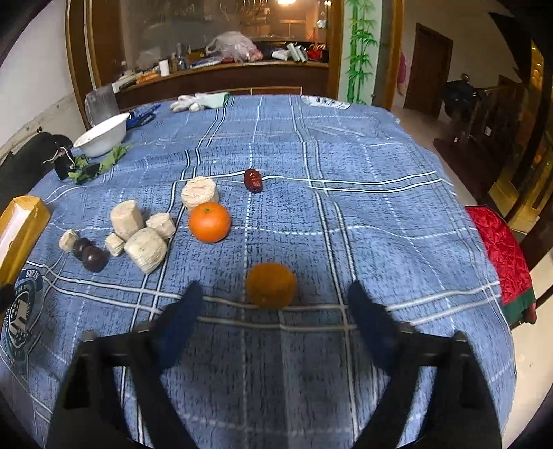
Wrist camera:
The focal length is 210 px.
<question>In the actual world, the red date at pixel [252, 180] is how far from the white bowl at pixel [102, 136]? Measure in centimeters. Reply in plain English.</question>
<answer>From the red date at pixel [252, 180] to the white bowl at pixel [102, 136] it is 35.2 centimetres.</answer>
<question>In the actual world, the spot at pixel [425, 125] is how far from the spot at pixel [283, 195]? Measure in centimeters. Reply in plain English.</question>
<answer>From the spot at pixel [425, 125] to the spot at pixel [283, 195] it is 384.9 centimetres.</answer>
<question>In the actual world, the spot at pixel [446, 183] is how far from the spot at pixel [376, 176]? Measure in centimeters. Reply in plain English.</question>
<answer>From the spot at pixel [446, 183] to the spot at pixel [376, 176] it is 10.0 centimetres.</answer>
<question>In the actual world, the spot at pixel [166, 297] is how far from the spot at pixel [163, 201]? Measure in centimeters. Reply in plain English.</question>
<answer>From the spot at pixel [166, 297] to the spot at pixel [163, 201] it is 11.7 centimetres.</answer>
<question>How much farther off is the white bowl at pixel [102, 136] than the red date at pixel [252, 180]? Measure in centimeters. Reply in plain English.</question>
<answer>Relative to the red date at pixel [252, 180], the white bowl at pixel [102, 136] is further back by 7.5 centimetres.</answer>
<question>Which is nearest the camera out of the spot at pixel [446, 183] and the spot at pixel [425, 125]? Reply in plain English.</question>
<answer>Looking at the spot at pixel [446, 183] and the spot at pixel [425, 125], the camera sits closer to the spot at pixel [446, 183].</answer>
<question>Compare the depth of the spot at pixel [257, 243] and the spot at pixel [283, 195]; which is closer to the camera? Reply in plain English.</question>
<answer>Between the spot at pixel [257, 243] and the spot at pixel [283, 195], the one that comes first in depth is the spot at pixel [257, 243].</answer>
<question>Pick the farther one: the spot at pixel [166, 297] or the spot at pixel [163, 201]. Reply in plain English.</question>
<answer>Of the spot at pixel [166, 297] and the spot at pixel [163, 201], the one farther from the camera is the spot at pixel [163, 201].</answer>
